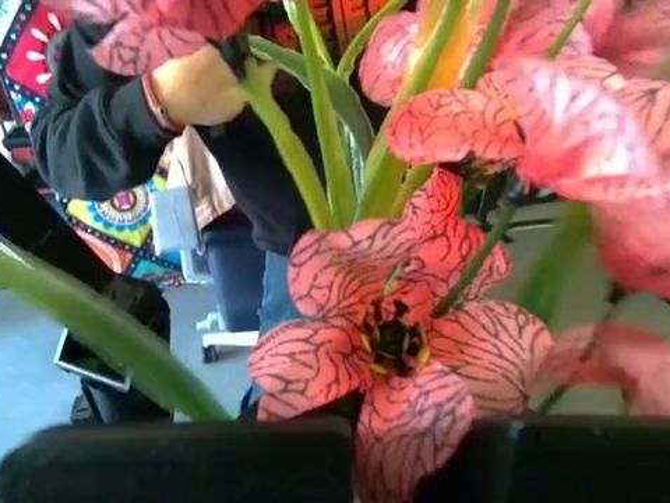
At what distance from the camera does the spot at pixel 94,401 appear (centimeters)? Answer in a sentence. The scene depth at the spot at pixel 94,401 is 39.7 cm.
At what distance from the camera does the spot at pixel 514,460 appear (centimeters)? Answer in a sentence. The scene depth at the spot at pixel 514,460 is 3.7 cm.
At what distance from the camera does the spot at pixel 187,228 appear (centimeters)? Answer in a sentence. The scene depth at the spot at pixel 187,228 is 132.2 cm.
